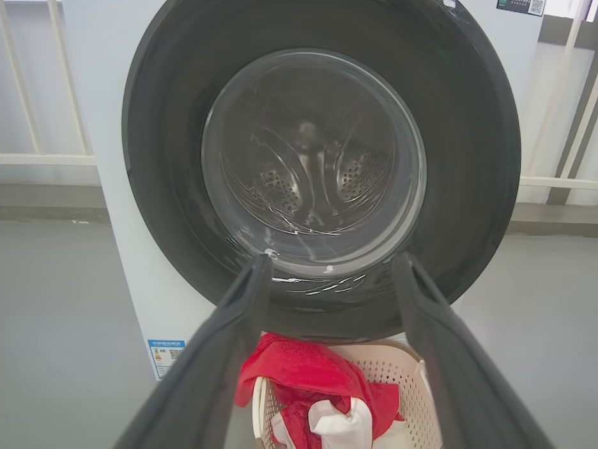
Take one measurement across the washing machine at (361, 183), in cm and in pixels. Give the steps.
Actual span ~ 55.2 cm
Endpoints: (101, 183), (517, 183)
Span in pixels = 517 - 101 = 416 px
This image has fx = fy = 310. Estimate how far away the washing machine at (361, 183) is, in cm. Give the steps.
Distance from the camera = focal length * actual span / span in pixels = 310 * 55.2 / 416 = 41.1 cm
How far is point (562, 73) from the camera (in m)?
1.32
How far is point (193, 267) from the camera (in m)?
0.47
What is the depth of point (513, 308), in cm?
95.7
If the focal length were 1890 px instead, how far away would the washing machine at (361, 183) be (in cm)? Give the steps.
Distance from the camera = focal length * actual span / span in pixels = 1890 * 55.2 / 416 = 250.8 cm
